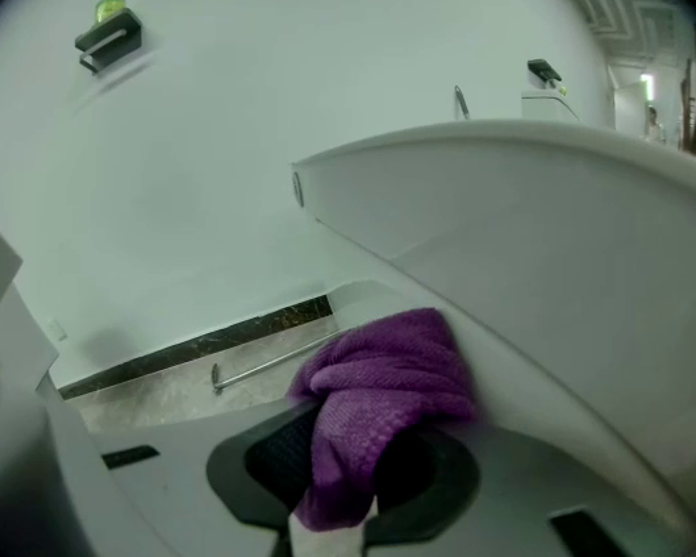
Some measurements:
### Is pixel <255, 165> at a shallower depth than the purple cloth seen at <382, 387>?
No

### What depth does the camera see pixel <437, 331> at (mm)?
Looks like 98 mm.

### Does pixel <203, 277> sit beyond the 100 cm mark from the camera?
No

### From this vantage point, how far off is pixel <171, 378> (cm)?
Roughly 55.2 cm.

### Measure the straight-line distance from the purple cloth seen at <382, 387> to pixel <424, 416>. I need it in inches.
roughly 0.9 in

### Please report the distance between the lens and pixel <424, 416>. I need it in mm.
Roughly 68 mm.

